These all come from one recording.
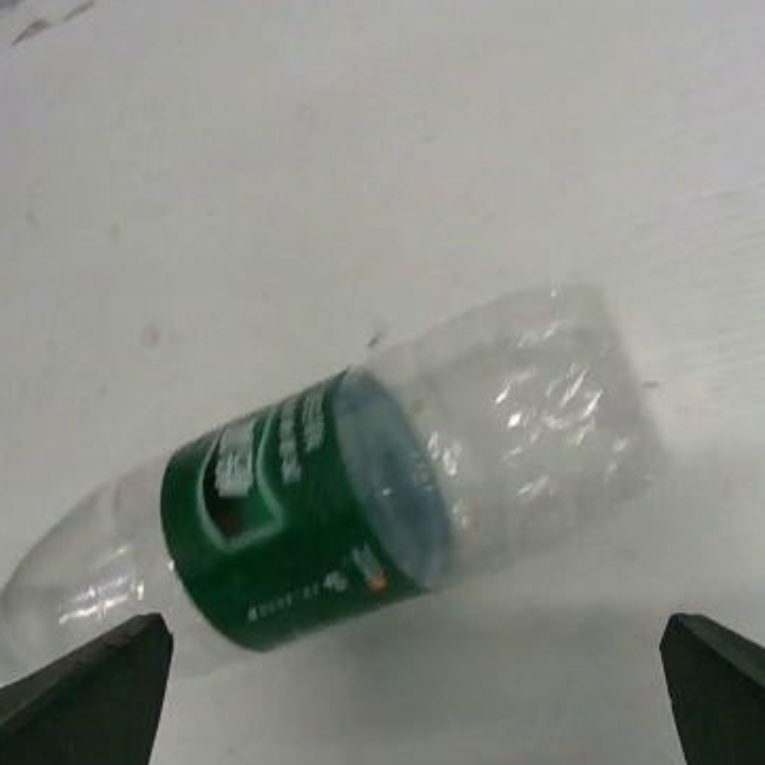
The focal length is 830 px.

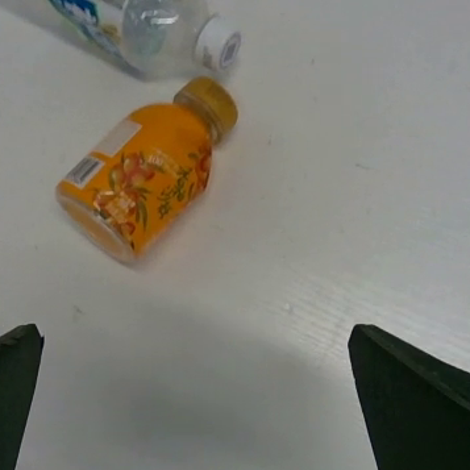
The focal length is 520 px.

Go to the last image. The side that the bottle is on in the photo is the left.
